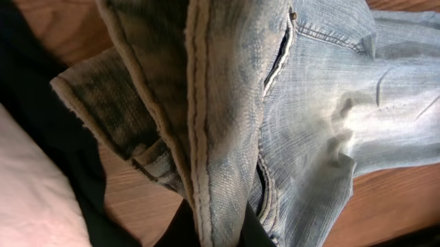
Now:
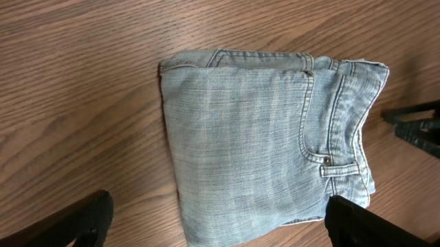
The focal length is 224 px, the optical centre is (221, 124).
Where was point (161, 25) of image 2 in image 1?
out of view
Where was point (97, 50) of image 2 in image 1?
out of view
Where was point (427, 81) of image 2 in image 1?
out of view
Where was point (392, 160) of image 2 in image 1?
out of view
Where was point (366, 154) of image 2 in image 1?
out of view
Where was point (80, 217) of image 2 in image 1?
on the gripper
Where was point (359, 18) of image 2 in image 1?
out of view
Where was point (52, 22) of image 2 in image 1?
out of view
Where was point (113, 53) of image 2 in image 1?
out of view
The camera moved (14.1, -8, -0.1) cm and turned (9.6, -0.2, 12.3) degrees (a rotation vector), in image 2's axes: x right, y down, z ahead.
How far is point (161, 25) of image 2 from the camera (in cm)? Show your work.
Match in image 1: out of view, so can't triangulate
Depth ≈ 23.5 cm
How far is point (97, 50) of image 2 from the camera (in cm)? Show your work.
Match in image 1: out of view, so can't triangulate
Depth ≈ 22.4 cm
